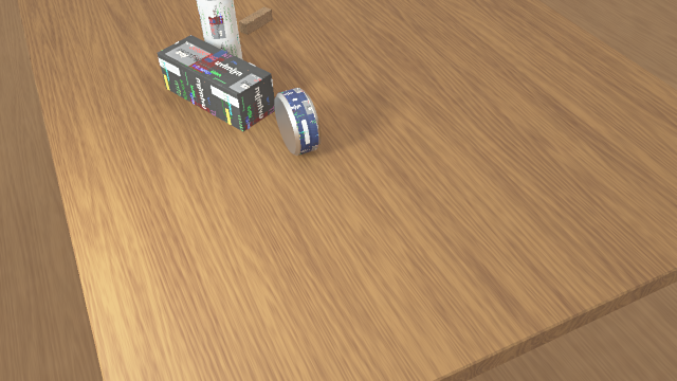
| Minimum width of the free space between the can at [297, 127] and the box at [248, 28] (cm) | 28 |
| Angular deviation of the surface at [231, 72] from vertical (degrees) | 90 |
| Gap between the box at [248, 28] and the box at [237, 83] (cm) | 13 |
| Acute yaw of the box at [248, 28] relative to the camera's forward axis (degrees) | 40 |
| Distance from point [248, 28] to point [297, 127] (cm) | 36 |
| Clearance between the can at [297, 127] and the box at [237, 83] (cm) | 4 |
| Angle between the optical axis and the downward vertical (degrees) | 47 |
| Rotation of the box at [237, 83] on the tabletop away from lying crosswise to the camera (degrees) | 41 |
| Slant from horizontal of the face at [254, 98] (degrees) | 90 |
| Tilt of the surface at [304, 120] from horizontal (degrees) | 52 |
